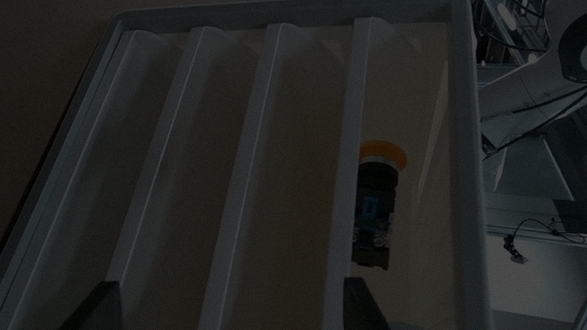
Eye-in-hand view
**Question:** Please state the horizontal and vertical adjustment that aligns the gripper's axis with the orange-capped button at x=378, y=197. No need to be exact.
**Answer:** 8 centimeters right and 2 centimeters up

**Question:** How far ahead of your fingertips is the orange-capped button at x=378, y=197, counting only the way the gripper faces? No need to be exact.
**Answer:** 9 centimeters

